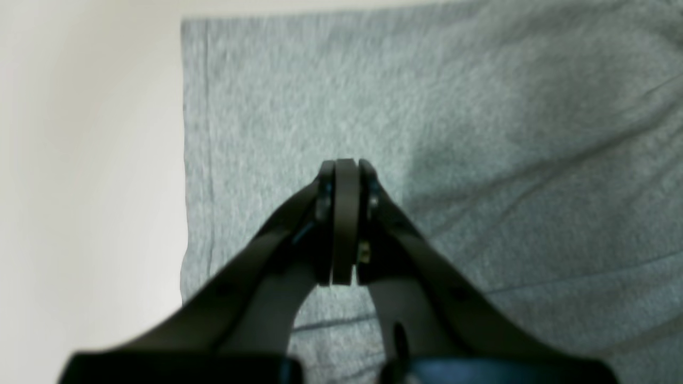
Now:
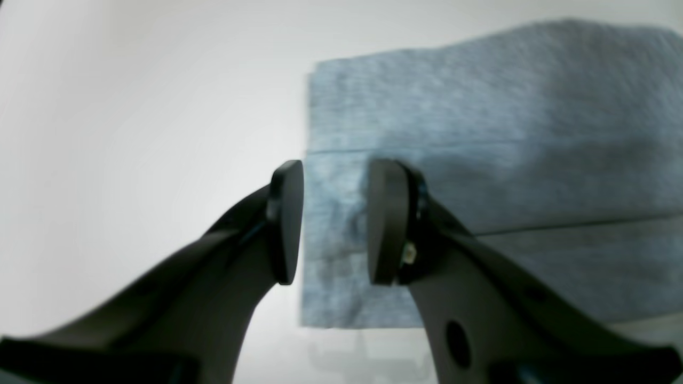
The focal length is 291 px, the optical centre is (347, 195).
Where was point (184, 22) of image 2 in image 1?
[64, 118]
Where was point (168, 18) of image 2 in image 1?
[47, 113]
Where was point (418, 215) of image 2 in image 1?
on the gripper
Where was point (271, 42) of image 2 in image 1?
[150, 141]
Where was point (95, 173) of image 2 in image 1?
out of view
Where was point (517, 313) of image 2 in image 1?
on the gripper
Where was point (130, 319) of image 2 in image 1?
on the gripper
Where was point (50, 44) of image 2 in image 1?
out of view
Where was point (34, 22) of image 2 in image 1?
out of view
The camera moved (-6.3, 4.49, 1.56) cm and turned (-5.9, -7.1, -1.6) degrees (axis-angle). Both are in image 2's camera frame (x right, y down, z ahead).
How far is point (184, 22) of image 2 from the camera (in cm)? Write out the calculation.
Match in image 1: (64, 118)
Lens distortion: small
Corrected for the turn = (64, 118) rotated by (5.9, 7.1, 1.6) degrees = (122, 88)
Disparity in y = 88 - 22 = 66 px
Pixels from centre = 88 - 195 = -107 px
Depth = (focal length * move down - pixels from centre * move ahead) / disparity = (291 * 4.49 - (-107) * 1.56) / 66 = (1306.59 - (-166.92)) / 66 = 1473.51 / 66 = 22.3 cm
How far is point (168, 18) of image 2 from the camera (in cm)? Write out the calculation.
Match in image 1: (47, 113)
Lens distortion: small
Corrected for the turn = (47, 113) rotated by (5.9, 7.1, 1.6) degrees = (107, 83)
Disparity in y = 83 - 18 = 65 px
Pixels from centre = 83 - 195 = -112 px
Depth = (focal length * move down - pixels from centre * move ahead) / disparity = (291 * 4.49 - (-112) * 1.56) / 65 = (1306.59 - (-174.72)) / 65 = 1481.31 / 65 = 22.8 cm
